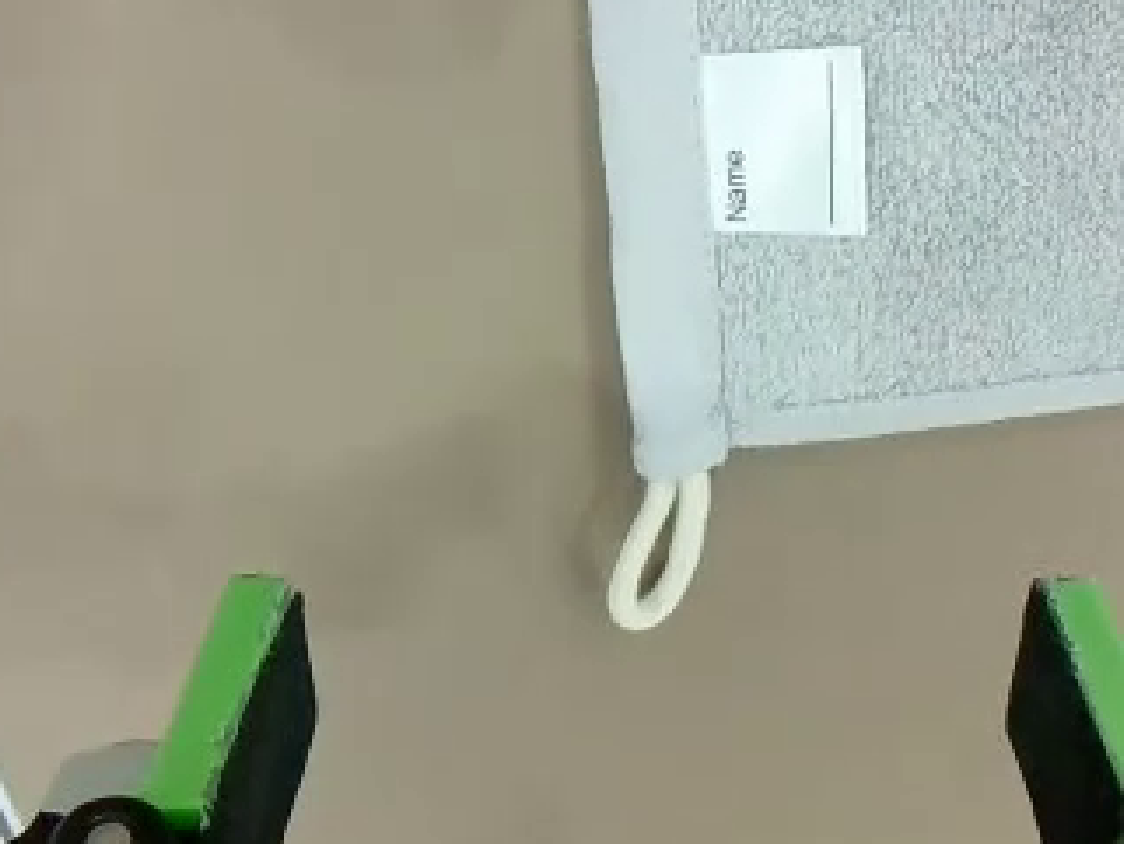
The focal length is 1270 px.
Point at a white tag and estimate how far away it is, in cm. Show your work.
Pixel: (786, 110)
Edges: (781, 52), (787, 234)
Apparent size = √((787 - 781)² + (234 - 52)²) = 182 px
True size ≈ 3.1 cm
Depth = focal length · true size / apparent size = 1270 · 3.1 / 182 = 21.6 cm
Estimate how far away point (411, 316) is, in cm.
21.5
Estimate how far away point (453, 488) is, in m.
0.229
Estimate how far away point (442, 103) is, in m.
0.202
